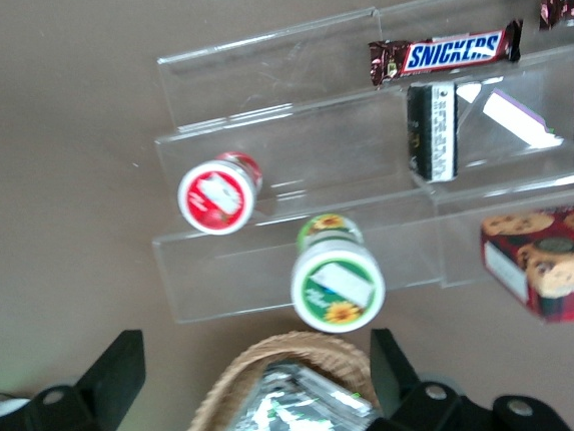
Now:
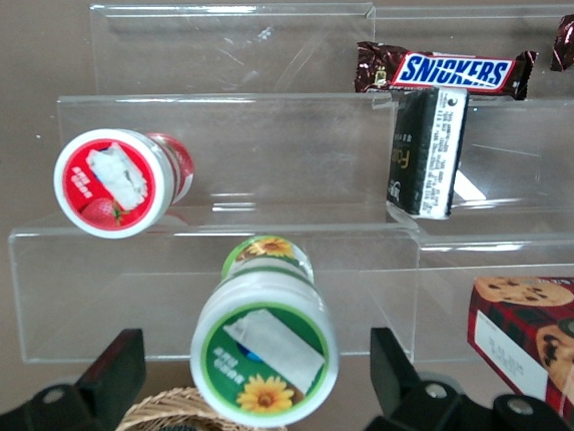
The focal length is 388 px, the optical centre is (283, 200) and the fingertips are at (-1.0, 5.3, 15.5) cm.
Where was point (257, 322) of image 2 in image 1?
[329, 271]
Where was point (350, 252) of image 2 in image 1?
[385, 215]
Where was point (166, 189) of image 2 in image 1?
[253, 196]
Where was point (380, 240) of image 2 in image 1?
[405, 203]
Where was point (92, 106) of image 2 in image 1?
[180, 142]
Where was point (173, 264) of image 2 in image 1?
[262, 243]
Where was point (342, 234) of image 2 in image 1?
[377, 203]
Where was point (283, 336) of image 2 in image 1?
[346, 277]
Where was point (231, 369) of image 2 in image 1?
[318, 300]
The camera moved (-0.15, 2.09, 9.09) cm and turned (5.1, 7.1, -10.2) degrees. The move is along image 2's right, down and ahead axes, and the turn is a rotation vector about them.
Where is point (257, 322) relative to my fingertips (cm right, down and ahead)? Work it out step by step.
Match in image 1: (329, 271)
Lens distortion: small, but the point shifts too little to triangulate reliably
Depth ~ 13.6 cm
Right of the camera = (x - centre x) * depth / focal length = (257 - 283) * 13.6 / 388 = -0.9 cm
Down from the camera = (y - centre y) * depth / focal length = (322 - 200) * 13.6 / 388 = 4.3 cm
Offset = (right, down, depth) - fingertips = (-0.9, 4.3, 13.6) - (-1.0, 5.3, 15.5) = (0.1, -1.0, -1.9) cm
If I closed now, would that point be between the fingertips? maybe
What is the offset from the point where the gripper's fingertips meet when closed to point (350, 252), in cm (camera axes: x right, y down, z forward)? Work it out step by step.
Match in image 1: (385, 215)
Lens distortion: small
Corrected for the turn = (385, 215) rotated by (-5.1, -7.1, 10.2) degrees = (329, 262)
Shift in x = 329 - 350 = -21 px
Pixels from centre = 329 - 283 = 46 px
Depth = (focal length * move right - pixels from centre * move ahead) / shift = (388 * (-0.15) - 46 * 9.09) / (-21) = (-58.2 - 418.14) / (-21) = -476.34 / (-21) = 22.7 cm
Right of the camera = (x - centre x) * depth / focal length = (350 - 283) * 22.7 / 388 = 3.9 cm
Down from the camera = (y - centre y) * depth / focal length = (252 - 200) * 22.7 / 388 = 3.0 cm
Offset = (right, down, depth) - fingertips = (3.9, 3.0, 22.7) - (-1.0, 5.3, 15.5) = (4.9, -2.3, 7.2) cm
If I closed now, would that point be between the fingertips? no
